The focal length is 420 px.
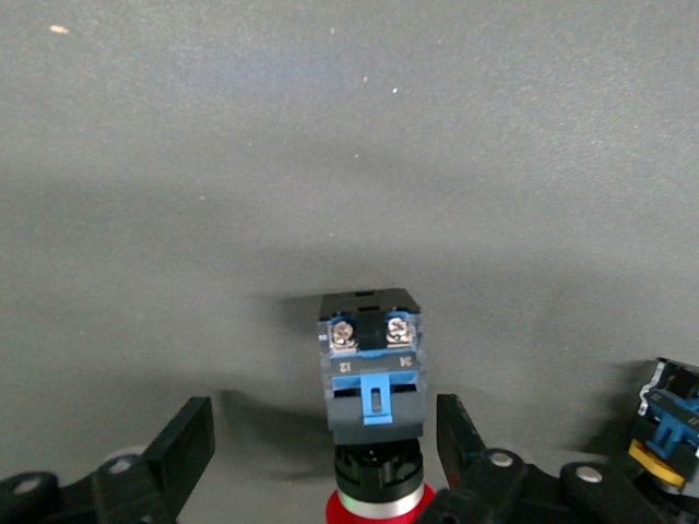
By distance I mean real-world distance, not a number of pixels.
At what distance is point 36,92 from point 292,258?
9.4cm

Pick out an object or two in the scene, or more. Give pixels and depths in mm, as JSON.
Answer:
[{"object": "red-capped button", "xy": [370, 382], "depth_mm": 117}]

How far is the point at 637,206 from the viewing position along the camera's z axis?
0.480 ft

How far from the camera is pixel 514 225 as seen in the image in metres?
0.15

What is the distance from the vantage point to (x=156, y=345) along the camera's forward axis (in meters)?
0.15

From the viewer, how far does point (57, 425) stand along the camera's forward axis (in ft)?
0.51

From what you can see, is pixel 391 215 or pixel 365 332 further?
pixel 391 215

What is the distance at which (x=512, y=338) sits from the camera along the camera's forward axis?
0.16 m

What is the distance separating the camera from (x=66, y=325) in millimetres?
148

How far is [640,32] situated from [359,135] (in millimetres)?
95

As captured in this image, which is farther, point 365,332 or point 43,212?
point 43,212

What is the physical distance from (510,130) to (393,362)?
85 mm

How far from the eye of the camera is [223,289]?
0.15 m

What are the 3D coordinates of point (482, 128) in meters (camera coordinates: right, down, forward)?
(0.042, -0.045, 0.138)

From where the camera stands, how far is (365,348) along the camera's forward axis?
118 millimetres

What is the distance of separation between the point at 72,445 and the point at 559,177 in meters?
0.20

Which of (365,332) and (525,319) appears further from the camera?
(525,319)

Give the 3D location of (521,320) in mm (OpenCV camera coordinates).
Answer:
(62, 20, 155)
